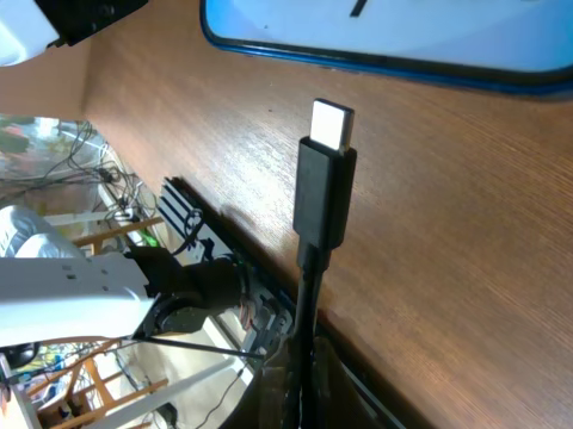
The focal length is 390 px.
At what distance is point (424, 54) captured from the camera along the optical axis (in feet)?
1.079

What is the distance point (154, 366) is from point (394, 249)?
263.0 centimetres

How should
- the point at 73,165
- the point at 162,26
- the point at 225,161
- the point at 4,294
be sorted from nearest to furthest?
the point at 4,294
the point at 225,161
the point at 162,26
the point at 73,165

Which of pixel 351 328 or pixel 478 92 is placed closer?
pixel 478 92

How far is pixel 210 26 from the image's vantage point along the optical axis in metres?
0.520

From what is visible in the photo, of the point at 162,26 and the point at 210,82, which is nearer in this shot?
the point at 210,82

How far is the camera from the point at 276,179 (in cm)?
46.3

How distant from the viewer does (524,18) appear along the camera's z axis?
0.274 m

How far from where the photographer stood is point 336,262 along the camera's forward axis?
41.5 centimetres

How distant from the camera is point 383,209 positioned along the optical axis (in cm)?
37.1

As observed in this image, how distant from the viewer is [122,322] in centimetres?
35.5

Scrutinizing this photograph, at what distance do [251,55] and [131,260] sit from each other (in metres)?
0.279

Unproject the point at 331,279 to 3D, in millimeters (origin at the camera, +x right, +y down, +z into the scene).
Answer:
(49, 71, 421)

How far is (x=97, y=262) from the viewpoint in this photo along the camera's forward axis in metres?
0.353

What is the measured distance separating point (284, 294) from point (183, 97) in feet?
1.088

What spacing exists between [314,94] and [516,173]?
0.712 ft

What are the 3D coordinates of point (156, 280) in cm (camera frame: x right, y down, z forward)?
(-12.3, 6.3, 37.7)
